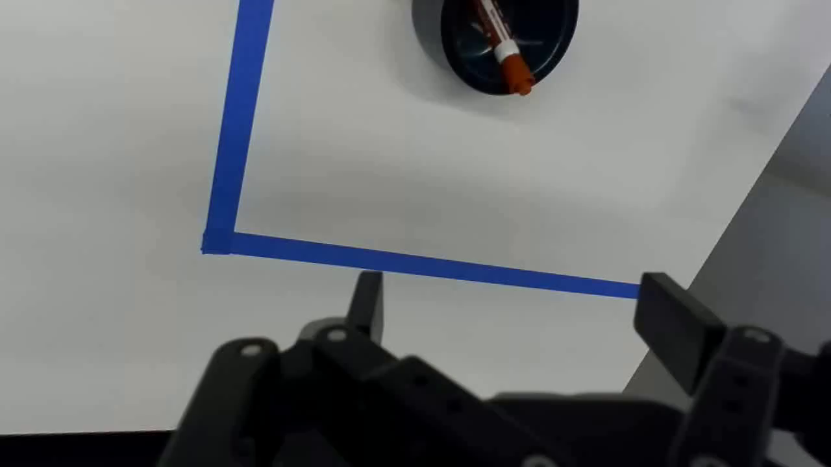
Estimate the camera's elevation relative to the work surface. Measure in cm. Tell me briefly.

It's 41.6 cm up.

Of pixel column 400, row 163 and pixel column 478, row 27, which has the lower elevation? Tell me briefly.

It's pixel column 400, row 163.

